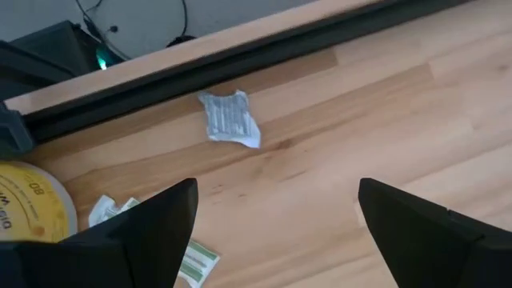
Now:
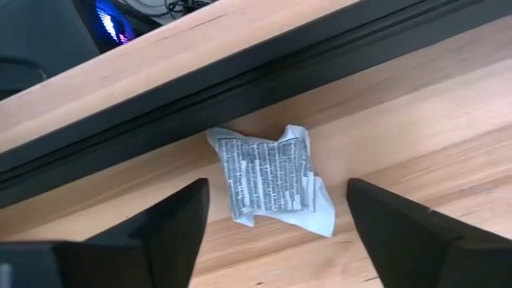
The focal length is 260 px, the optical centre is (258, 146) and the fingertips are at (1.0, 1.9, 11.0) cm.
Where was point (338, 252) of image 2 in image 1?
[264, 163]
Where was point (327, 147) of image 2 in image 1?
[257, 103]
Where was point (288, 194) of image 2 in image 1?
[237, 125]
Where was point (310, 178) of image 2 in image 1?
[248, 117]
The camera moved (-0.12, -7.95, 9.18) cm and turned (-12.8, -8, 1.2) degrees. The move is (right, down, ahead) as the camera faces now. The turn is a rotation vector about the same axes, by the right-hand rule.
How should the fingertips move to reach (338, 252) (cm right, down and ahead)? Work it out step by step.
Same point in image 1: (264, 163)
Lens distortion: small
With the camera's turn undone = (264, 163) rotated by (12.8, 8, -1.2) degrees = (301, 104)
Parallax in y = 104 - 252 = -148 px
Pixels from centre = 104 - 146 = -42 px
Depth = (focal length × move down - pixels from centre × move ahead) / parallax = (260 × (-7.95) - (-42) × 9.18) / (-148) = (-2067 - (-385.56)) / (-148) = -1681.44 / (-148) = 11.4 cm
Right of the camera = (x - centre x) × depth / focal length = (338 - 258) × 11.4 / 260 = 3.5 cm
Down from the camera = (y - centre y) × depth / focal length = (252 - 146) × 11.4 / 260 = 4.6 cm
Offset = (right, down, depth) - fingertips = (3.5, 4.6, 11.4) - (1.0, 1.9, 11.0) = (2.5, 2.7, 0.4) cm
Would the fingertips close on that exact spot? no
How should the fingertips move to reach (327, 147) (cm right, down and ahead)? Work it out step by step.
Same point in image 1: (257, 103)
Lens distortion: small
With the camera's turn undone = (257, 103) rotated by (12.8, 8, -1.2) degrees = (293, 39)
Parallax in y = 39 - 147 = -108 px
Pixels from centre = 39 - 146 = -107 px
Depth = (focal length × move down - pixels from centre × move ahead) / parallax = (260 × (-7.95) - (-107) × 9.18) / (-108) = (-2067 - (-982.26)) / (-108) = -1084.74 / (-108) = 10.0 cm
Right of the camera = (x - centre x) × depth / focal length = (327 - 258) × 10.0 / 260 = 2.7 cm
Down from the camera = (y - centre y) × depth / focal length = (147 - 146) × 10.0 / 260 = 0.0 cm
Offset = (right, down, depth) - fingertips = (2.7, 0.0, 10.0) - (1.0, 1.9, 11.0) = (1.7, -1.9, -1.0) cm
Would the fingertips close on that exact spot? no
